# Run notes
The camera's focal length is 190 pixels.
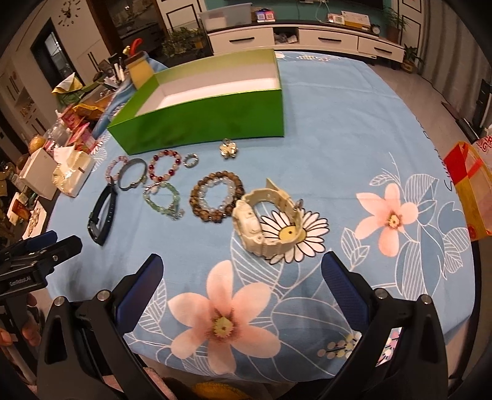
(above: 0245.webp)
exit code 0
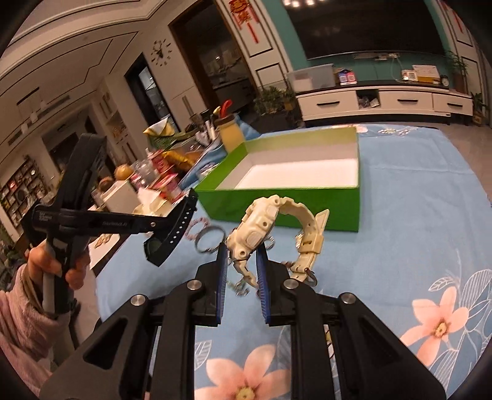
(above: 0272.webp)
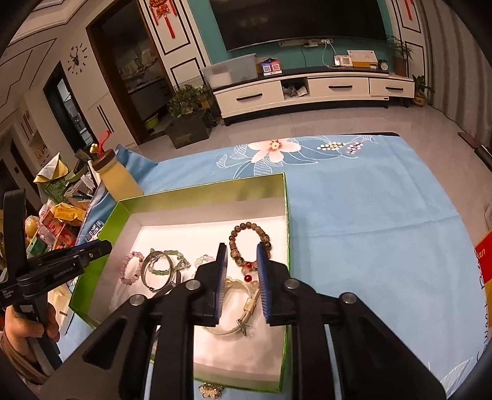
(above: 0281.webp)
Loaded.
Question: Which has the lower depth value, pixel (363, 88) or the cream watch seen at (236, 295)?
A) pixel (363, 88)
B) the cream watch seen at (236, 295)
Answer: B

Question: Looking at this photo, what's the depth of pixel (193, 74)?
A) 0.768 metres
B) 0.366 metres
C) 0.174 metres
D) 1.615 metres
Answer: D

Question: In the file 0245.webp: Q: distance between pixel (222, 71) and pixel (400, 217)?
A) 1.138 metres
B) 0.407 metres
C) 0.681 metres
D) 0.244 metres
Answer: B

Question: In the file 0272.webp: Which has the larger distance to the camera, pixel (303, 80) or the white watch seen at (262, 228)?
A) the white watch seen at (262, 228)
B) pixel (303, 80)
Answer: B

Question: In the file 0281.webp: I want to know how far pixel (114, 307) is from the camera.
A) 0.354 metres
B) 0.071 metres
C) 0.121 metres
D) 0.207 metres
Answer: D

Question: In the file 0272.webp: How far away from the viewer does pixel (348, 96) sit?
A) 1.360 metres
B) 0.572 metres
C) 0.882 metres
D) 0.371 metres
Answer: A

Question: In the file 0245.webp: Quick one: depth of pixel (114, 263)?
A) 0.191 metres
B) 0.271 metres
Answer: A

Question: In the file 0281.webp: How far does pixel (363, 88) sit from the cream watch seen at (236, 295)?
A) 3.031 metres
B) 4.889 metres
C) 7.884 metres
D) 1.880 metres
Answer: D

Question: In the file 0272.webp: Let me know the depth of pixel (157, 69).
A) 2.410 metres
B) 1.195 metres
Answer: A

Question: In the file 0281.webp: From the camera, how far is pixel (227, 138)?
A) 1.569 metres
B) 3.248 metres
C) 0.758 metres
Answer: A

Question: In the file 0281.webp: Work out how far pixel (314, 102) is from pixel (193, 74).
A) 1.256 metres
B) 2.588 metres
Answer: A

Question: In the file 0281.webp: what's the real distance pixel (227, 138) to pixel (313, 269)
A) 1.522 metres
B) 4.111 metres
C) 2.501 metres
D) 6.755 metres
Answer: A

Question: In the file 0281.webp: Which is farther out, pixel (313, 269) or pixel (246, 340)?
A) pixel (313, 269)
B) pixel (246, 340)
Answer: A

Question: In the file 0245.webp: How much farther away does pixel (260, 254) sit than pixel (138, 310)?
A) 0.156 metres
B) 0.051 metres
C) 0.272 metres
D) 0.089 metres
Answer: D

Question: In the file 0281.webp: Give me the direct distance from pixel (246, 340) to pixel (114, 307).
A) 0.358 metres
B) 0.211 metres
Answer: B

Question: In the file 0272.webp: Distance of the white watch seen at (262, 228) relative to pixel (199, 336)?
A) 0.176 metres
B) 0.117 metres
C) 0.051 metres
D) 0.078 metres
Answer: A

